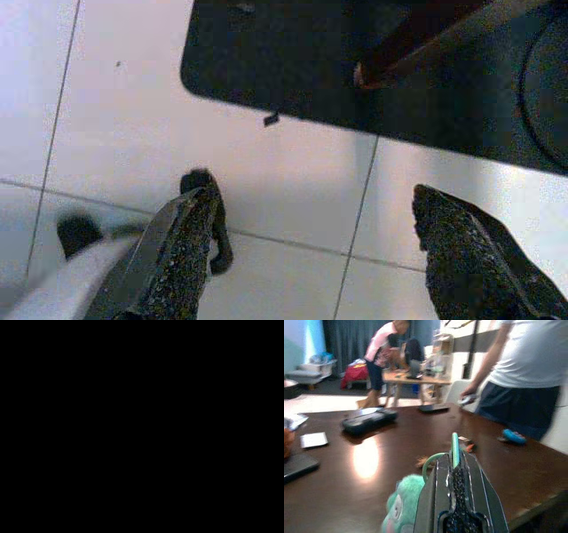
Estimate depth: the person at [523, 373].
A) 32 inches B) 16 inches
A) 32 inches
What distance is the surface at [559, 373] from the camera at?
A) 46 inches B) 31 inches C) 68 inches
B) 31 inches
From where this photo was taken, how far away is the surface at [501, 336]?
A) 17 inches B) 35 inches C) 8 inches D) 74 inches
B) 35 inches
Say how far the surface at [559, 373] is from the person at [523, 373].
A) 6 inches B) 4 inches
A) 6 inches
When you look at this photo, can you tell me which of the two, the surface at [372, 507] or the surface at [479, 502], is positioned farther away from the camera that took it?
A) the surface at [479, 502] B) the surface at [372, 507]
B) the surface at [372, 507]
